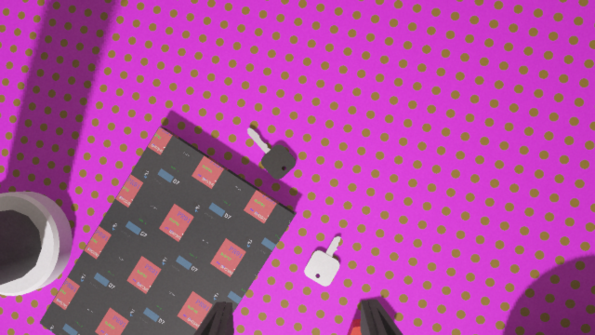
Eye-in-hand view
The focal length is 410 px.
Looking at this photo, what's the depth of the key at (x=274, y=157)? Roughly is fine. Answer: 34 centimetres
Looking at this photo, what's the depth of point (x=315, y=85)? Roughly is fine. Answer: 35 centimetres
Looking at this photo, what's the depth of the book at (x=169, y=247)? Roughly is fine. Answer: 34 centimetres
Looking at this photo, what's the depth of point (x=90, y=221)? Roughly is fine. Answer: 36 centimetres
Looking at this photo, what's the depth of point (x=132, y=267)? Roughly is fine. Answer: 34 centimetres
